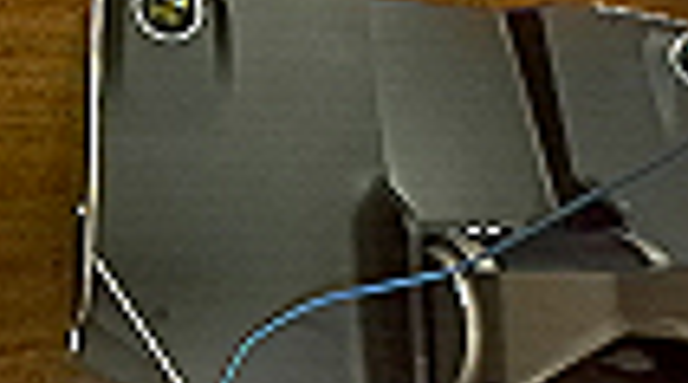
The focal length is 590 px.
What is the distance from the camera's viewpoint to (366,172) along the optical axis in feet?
1.56

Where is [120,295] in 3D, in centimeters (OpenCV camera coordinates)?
(-15.2, 7.0, 39.4)

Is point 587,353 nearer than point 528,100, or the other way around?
point 587,353

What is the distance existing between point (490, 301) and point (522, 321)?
2.4cm

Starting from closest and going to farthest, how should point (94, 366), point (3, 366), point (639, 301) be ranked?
point (639, 301), point (94, 366), point (3, 366)

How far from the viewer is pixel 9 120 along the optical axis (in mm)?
541

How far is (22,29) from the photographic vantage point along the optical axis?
63.6 cm

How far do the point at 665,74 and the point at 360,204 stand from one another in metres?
0.39

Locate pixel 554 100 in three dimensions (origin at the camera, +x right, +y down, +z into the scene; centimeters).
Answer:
(20.2, -8.8, 57.6)

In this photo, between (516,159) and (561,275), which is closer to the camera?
(561,275)

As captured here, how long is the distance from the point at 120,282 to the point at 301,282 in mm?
127

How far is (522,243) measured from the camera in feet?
1.42

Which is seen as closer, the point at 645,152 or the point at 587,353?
the point at 587,353

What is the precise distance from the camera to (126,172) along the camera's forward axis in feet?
1.37

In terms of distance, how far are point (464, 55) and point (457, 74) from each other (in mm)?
25

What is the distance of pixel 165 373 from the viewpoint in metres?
0.40

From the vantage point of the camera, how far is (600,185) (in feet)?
1.85

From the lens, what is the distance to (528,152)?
23.19 inches

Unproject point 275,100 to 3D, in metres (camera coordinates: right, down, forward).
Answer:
(-0.055, -0.073, 0.466)

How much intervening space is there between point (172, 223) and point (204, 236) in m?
0.03

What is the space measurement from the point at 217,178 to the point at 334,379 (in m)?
0.17

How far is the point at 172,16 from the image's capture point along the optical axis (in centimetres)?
44.6

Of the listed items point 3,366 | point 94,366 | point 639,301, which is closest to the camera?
point 639,301
